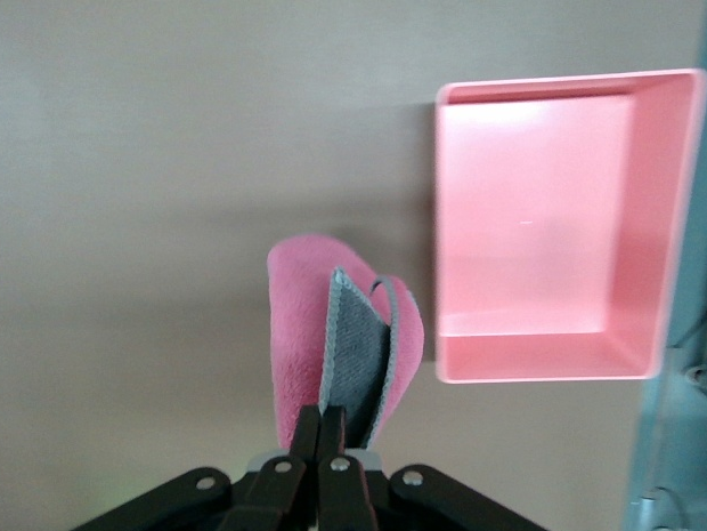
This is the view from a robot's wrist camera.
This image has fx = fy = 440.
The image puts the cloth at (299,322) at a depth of 19.9 centimetres.
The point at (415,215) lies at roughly 55.1 centimetres from the camera.
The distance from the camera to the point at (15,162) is 55.7 centimetres.
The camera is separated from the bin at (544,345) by 56.0 centimetres.
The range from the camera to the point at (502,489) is 66.2 centimetres.
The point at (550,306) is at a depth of 57.3 centimetres.
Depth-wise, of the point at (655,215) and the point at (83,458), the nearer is the point at (655,215).
